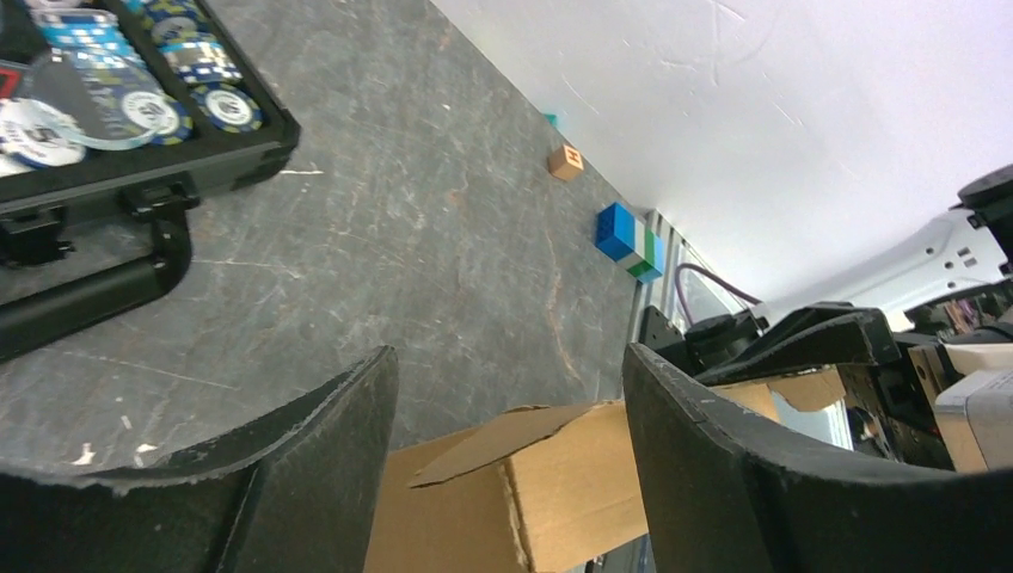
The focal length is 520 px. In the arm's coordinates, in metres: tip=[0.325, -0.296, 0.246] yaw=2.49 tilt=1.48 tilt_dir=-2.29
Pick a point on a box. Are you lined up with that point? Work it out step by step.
Box: at (508, 498)
Where the gripper would land, going straight down: (275, 492)
Error right in the image ~ 0.043 m
Error up in the image ~ -0.026 m
Image right, in the arm's axes = (cos(yaw), sin(yaw)) = (cos(2.49), sin(2.49)) = (-0.795, 0.606)
Image up, in the arm's axes = (-sin(yaw), cos(yaw)) = (-0.606, -0.795)
Move = error right * image right + error up * image up = 0.043 * (-0.795, 0.606) + (-0.026) * (-0.606, -0.795) = (-0.018, 0.047) m
Goal = tip + move = (0.325, -0.296) + (-0.018, 0.047) = (0.307, -0.249) m
Distance to move = sqrt((-0.018)**2 + 0.047**2) = 0.050 m
Lined up (within 0.02 m)? 0.050 >= 0.02, so no
